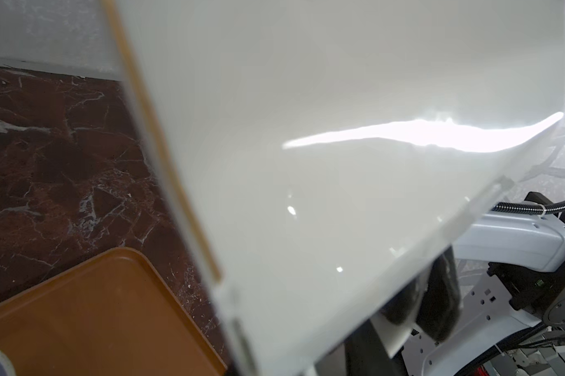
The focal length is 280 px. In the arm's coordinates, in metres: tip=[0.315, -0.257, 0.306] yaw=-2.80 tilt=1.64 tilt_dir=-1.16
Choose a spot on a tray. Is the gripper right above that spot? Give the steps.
Tray: pixel (97, 335)
Spot straight below the gripper: below the image
Offset right in the image ≈ -0.030 m
Offset up in the image ≈ 0.138 m
Image right, in the arm's axes = (cos(yaw), sin(yaw)) = (cos(-2.80), sin(-2.80)) = (-0.942, -0.335)
Image up, in the arm's axes = (-sin(yaw), cos(yaw)) = (0.335, -0.942)
Move = offset right * image right + offset up * image up = -0.030 * (-0.942, -0.335) + 0.138 * (0.335, -0.942) = (0.074, -0.120) m
Target = tip + move = (0.315, -0.257) + (0.074, -0.120) = (0.389, -0.377) m
Distance to move = sqrt(0.074^2 + (-0.120)^2) = 0.141 m
Lined up (within 0.02 m)? 0.141 >= 0.02, so no
